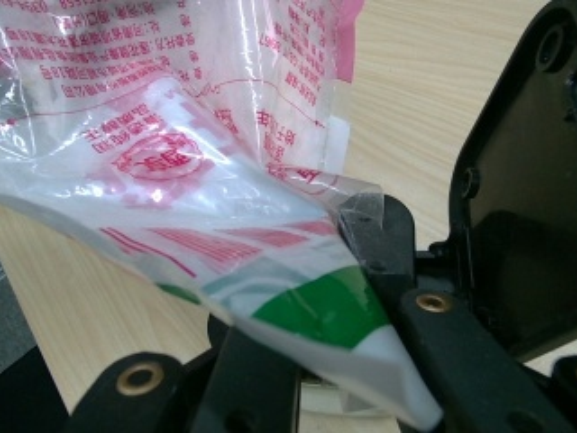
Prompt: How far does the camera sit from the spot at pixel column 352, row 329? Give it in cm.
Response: 6.8 cm

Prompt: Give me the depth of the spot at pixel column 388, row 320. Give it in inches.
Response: 2.9 in

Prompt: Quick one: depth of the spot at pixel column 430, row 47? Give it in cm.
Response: 33.7 cm

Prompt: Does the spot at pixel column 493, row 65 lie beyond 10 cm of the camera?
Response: yep

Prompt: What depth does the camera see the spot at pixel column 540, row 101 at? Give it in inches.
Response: 3.5 in

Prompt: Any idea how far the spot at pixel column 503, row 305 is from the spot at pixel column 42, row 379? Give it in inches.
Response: 13.4 in

